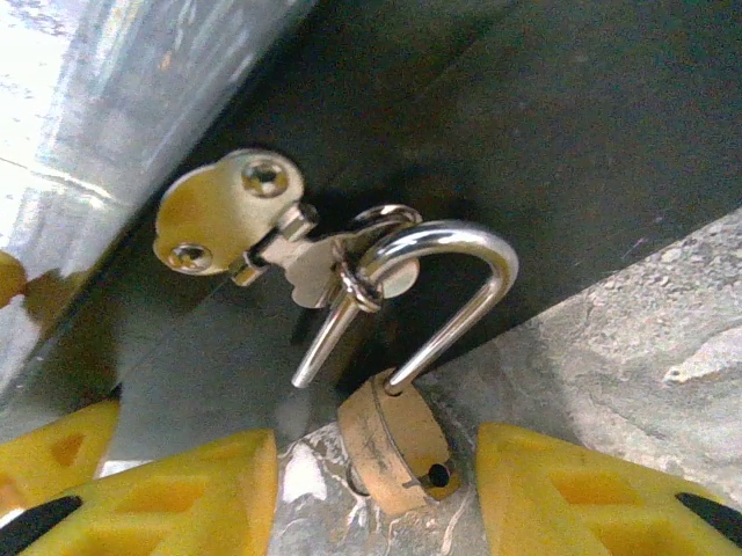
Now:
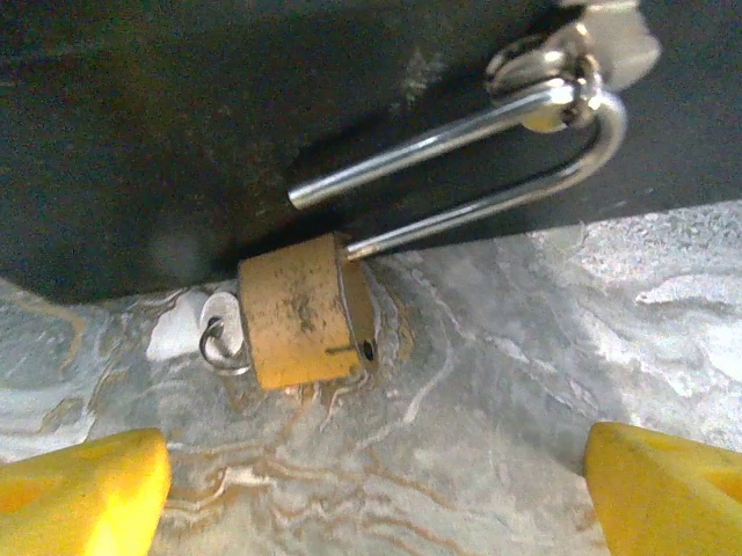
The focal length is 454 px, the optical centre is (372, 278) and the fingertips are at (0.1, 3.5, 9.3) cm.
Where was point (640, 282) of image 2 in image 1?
[667, 353]
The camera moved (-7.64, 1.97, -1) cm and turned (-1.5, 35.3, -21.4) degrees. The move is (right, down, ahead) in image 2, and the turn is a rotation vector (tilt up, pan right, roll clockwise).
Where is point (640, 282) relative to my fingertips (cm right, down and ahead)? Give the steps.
In image 1: (667, 353)
Lens distortion: small
Corrected for the turn = (667, 353) rotated by (1.5, -35.3, 21.4) degrees = (322, 370)
Parallax in x = 322 - 640 = -318 px
Pixels from centre = 322 - 372 = -50 px
Depth = (focal length * move right - pixels from centre * move ahead) / parallax = (454 * (-7.64) - (-50) * (-1)) / (-318) = (-3468.56 - 50) / (-318) = -3518.56 / (-318) = 11.1 cm
Right of the camera = (x - centre x) * depth / focal length = (640 - 372) * 11.1 / 454 = 6.6 cm
Down from the camera = (y - centre y) * depth / focal length = (282 - 278) * 11.1 / 454 = 0.1 cm
From the fingertips = (right, down, depth) - fingertips = (6.6, 0.1, 11.1) - (0.1, 3.5, 9.3) = (6.5, -3.4, 1.8) cm
Between the fingers? no
